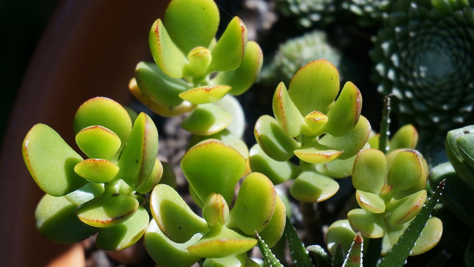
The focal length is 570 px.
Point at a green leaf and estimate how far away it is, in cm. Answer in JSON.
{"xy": [139, 153], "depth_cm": 25.1}
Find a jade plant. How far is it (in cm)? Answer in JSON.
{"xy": [96, 175], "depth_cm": 25.4}
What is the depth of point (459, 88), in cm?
37.9
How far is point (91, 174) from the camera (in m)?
0.25
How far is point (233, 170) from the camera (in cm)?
25.0
